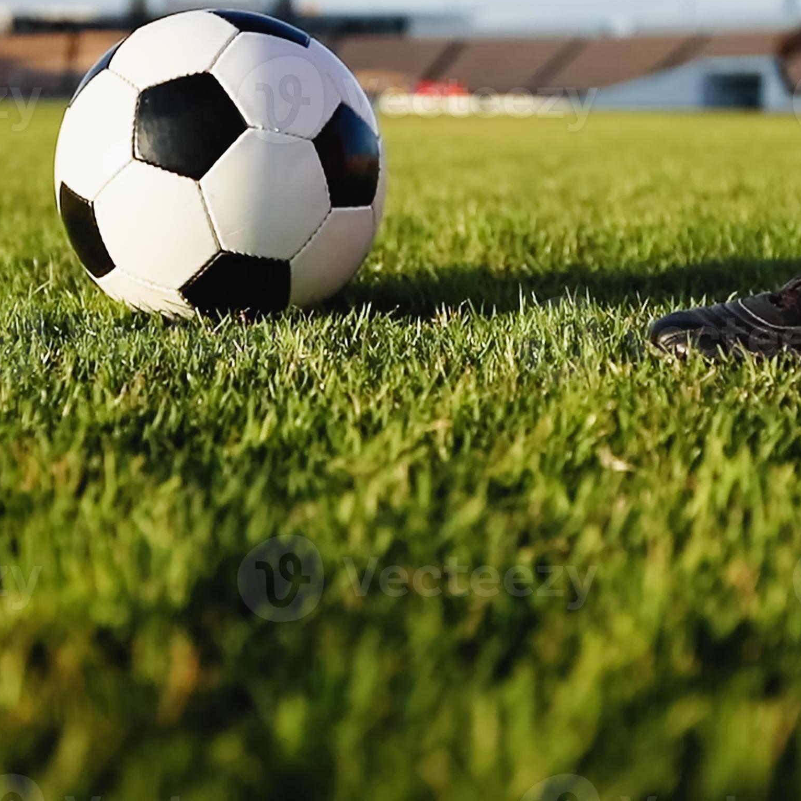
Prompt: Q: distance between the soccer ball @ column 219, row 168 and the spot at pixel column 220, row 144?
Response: Somewhere around 0.7 inches.

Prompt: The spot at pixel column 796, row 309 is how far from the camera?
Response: 34.9 inches from the camera.

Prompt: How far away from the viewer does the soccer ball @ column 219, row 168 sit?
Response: It's about 39.1 inches away.

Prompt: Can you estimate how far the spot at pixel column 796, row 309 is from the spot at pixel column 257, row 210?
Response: 14.1 inches or so.

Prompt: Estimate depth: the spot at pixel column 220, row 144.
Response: Estimated at 39.1 inches.

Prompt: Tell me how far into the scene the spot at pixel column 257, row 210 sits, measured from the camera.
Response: 39.3 inches from the camera.

